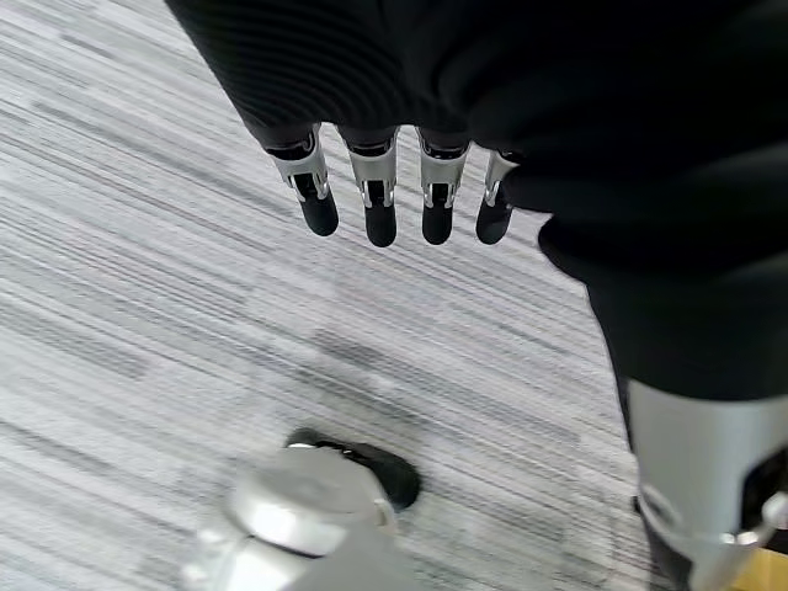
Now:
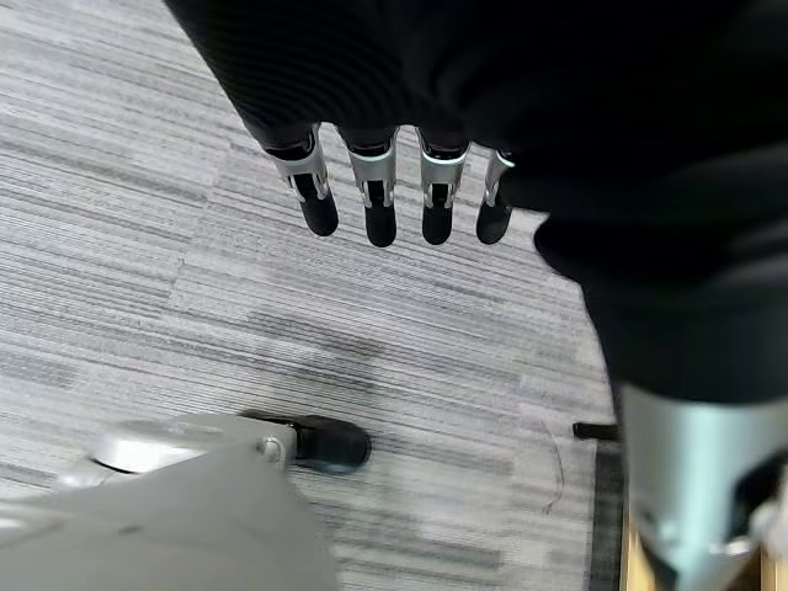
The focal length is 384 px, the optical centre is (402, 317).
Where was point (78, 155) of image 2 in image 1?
[180, 157]
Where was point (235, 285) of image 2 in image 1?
[308, 300]
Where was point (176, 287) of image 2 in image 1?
[253, 295]
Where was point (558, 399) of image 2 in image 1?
[618, 468]
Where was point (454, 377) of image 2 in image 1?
[512, 426]
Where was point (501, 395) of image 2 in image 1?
[559, 454]
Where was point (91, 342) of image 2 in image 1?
[166, 338]
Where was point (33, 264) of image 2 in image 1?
[124, 253]
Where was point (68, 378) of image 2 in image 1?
[139, 370]
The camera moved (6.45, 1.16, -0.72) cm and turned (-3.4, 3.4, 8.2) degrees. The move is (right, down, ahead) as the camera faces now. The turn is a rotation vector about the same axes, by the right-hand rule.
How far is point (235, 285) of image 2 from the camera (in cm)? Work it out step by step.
Same point in image 1: (308, 300)
Lens distortion: small
Without the rotation = (308, 300) rotated by (3.4, -3.4, -8.2) degrees = (280, 292)
Parallax in x = 280 - 235 = 45 px
Pixels from centre = 280 - 402 = -122 px
Depth = (focal length * move right - pixels from centre * move ahead) / parallax = (384 * 6.45 - (-122) * (-0.72)) / 45 = (2476.8 - 87.84) / 45 = 2388.96 / 45 = 53.1 cm
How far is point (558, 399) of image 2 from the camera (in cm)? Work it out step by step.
Same point in image 1: (618, 468)
Lens distortion: small
Without the rotation = (618, 468) rotated by (3.4, -3.4, -8.2) degrees = (602, 409)
Parallax in x = 602 - 558 = 44 px
Pixels from centre = 602 - 402 = 200 px
Depth = (focal length * move right - pixels from centre * move ahead) / parallax = (384 * 6.45 - 200 * (-0.72)) / 44 = (2476.8 - (-144)) / 44 = 2620.8 / 44 = 59.6 cm
